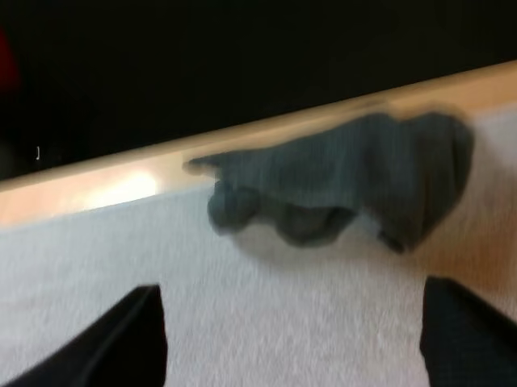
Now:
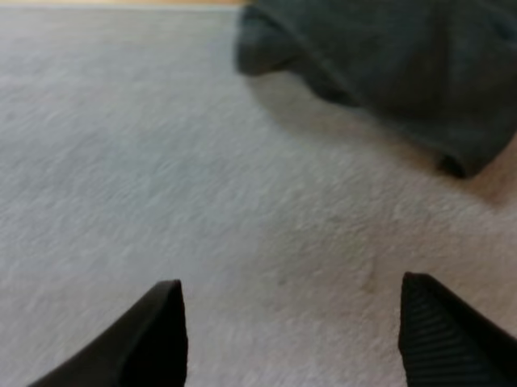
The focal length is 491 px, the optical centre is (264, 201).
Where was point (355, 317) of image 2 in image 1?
out of view
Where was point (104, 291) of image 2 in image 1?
out of view
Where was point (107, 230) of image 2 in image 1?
out of view
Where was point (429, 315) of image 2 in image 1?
on the gripper
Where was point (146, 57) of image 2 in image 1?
[147, 241]
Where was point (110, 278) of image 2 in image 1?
out of view
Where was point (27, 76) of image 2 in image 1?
[56, 281]
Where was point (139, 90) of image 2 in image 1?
[145, 272]
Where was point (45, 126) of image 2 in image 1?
[74, 321]
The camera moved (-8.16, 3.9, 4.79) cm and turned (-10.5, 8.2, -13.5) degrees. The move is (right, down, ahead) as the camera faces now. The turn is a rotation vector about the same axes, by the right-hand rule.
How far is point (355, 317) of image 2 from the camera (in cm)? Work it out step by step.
In image 1: out of view, so can't triangulate
Depth ≈ 33.6 cm
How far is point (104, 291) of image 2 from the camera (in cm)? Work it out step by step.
In image 1: out of view, so can't triangulate
Depth ≈ 35.1 cm
